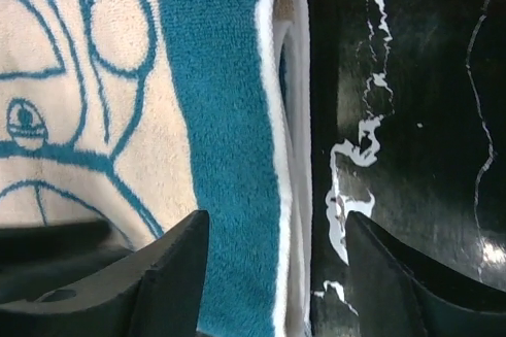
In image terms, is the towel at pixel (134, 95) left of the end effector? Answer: Yes.
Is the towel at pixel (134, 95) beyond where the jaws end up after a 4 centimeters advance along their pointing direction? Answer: Yes.
